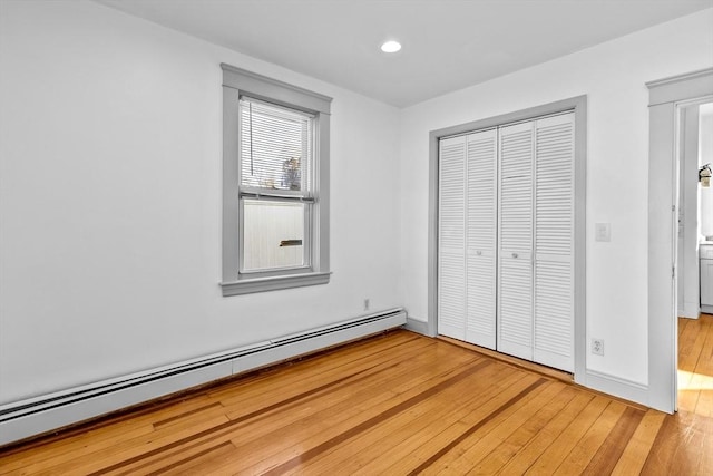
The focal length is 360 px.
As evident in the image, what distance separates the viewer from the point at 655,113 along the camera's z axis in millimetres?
2449

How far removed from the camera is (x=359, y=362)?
3.28m

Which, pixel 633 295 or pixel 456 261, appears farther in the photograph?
pixel 456 261

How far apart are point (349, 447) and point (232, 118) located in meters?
2.49

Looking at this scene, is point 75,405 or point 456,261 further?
point 456,261

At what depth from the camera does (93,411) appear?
218 cm

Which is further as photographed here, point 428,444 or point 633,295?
point 633,295

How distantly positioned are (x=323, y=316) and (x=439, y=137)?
2.28 metres

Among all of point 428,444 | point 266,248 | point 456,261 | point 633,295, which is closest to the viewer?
point 428,444

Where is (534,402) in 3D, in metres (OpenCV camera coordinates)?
(1.26, 1.17, 2.54)

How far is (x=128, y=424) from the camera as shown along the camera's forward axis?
2232 millimetres

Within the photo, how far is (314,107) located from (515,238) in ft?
7.34

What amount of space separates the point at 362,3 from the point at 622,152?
211cm

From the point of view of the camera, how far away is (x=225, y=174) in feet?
9.35

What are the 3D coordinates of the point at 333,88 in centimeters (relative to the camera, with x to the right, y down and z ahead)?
(-23, -149, 360)

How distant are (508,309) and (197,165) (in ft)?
9.76

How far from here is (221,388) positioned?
2.74m

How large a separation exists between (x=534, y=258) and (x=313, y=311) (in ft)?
6.81

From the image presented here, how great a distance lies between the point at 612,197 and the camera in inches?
105

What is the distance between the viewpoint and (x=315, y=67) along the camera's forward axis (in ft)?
10.5

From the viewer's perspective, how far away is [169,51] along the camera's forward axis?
8.46ft

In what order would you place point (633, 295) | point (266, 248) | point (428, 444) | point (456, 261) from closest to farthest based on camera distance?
point (428, 444) → point (633, 295) → point (266, 248) → point (456, 261)

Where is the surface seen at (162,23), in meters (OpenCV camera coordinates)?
(-1.36, -1.50, 2.52)
